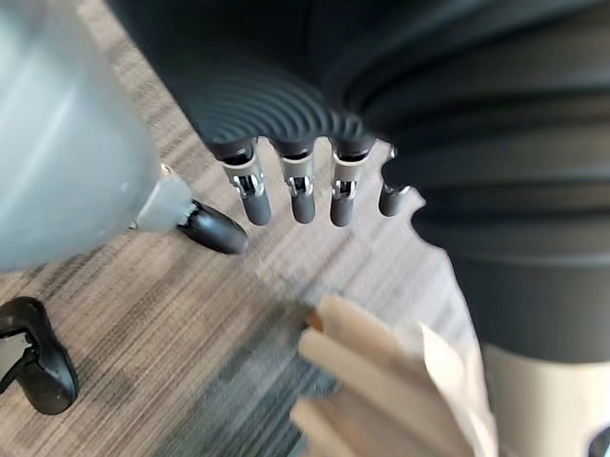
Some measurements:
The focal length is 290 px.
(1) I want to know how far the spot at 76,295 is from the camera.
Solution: Its depth is about 18.0 in.
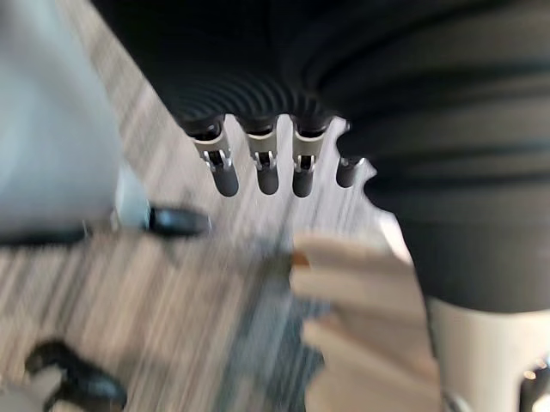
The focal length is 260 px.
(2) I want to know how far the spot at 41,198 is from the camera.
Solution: Its depth is about 7.0 in.
